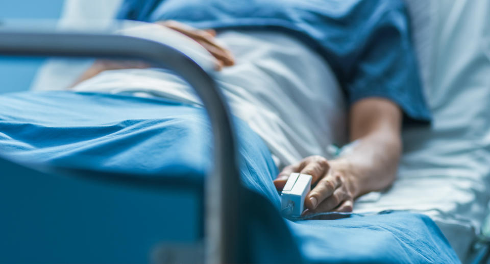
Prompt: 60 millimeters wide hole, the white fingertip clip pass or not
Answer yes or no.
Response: Yes

